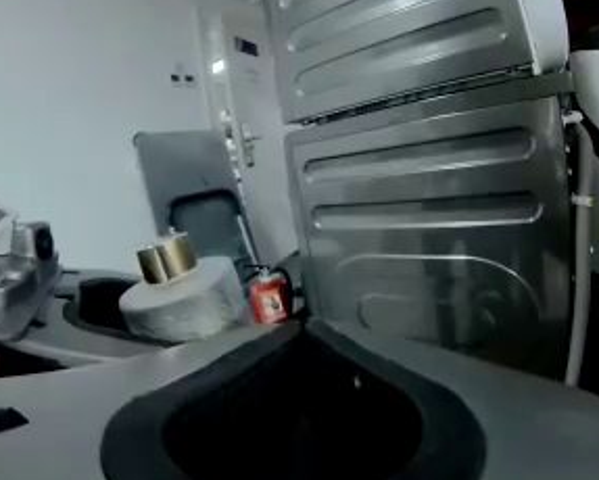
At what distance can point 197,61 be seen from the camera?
1925 millimetres

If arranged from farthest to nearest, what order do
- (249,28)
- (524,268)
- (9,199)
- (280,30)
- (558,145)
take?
(249,28), (9,199), (280,30), (524,268), (558,145)

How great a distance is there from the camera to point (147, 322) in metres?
0.15

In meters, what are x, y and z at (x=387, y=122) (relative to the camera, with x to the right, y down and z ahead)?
(0.146, -0.190, 0.479)

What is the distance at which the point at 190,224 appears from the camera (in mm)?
1741

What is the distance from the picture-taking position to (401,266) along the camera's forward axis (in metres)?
0.55

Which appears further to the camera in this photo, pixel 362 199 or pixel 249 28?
pixel 249 28

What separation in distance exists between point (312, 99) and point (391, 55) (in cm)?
17.3

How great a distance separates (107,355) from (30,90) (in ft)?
5.98

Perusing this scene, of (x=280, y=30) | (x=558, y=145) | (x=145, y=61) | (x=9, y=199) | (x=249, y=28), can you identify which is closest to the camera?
(x=558, y=145)

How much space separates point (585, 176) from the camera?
0.35 m

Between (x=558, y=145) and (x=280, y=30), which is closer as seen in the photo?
(x=558, y=145)

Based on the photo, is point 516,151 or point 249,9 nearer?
point 516,151

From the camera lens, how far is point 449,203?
464 mm

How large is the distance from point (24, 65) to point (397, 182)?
184.2cm

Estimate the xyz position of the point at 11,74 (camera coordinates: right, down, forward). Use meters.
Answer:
(-1.450, -0.740, 1.084)

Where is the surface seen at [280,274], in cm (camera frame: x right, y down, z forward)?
(-6.2, 11.7, 106.9)

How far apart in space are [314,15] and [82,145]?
1516mm

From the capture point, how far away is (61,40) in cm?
123.9

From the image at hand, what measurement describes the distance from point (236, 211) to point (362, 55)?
1.63m

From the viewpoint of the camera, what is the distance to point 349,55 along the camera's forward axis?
1.559 ft

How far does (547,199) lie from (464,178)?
0.410ft

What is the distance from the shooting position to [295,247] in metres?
2.67
